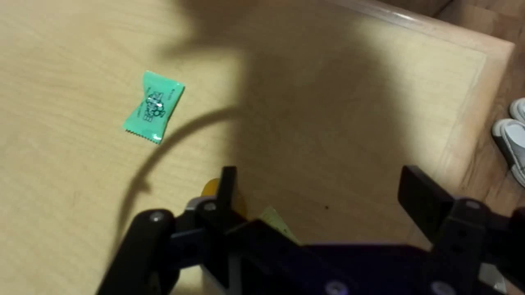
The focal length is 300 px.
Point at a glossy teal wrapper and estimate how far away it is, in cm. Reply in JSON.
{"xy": [154, 107], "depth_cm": 26.2}
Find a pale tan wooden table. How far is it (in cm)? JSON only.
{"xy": [49, 197], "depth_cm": 26.8}
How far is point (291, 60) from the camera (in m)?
0.27
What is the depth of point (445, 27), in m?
0.25
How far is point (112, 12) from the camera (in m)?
0.31
